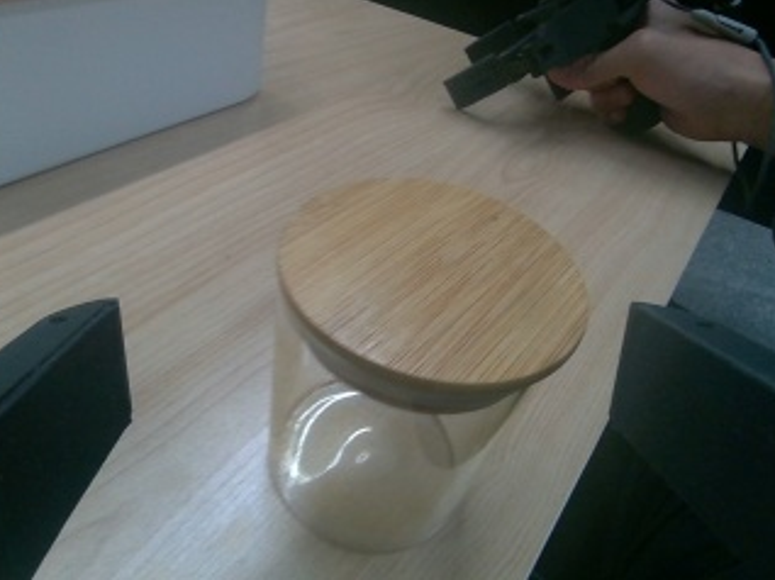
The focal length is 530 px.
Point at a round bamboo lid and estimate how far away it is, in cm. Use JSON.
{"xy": [432, 288], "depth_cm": 11.0}
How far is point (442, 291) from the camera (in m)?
0.110
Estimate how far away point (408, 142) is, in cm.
33.9
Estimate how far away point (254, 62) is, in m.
0.341
